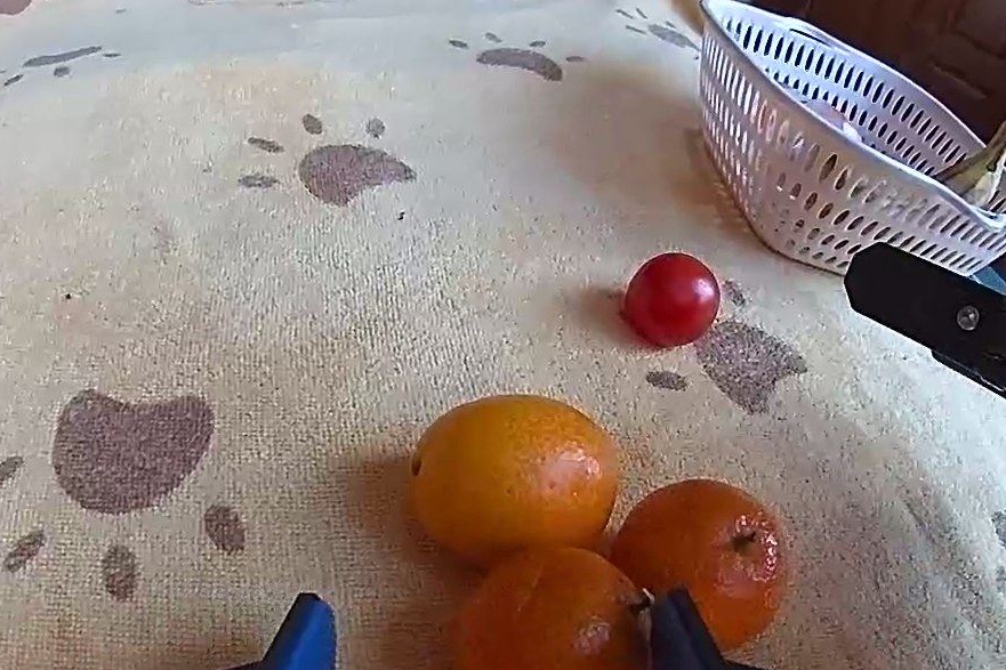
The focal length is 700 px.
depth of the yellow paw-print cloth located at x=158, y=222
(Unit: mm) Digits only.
209
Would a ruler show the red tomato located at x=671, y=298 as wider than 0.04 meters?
No
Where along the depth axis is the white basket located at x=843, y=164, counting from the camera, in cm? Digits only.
21.3
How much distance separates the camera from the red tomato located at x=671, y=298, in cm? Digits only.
20.7
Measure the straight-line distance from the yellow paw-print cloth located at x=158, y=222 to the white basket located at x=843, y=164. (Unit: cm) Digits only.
23.6
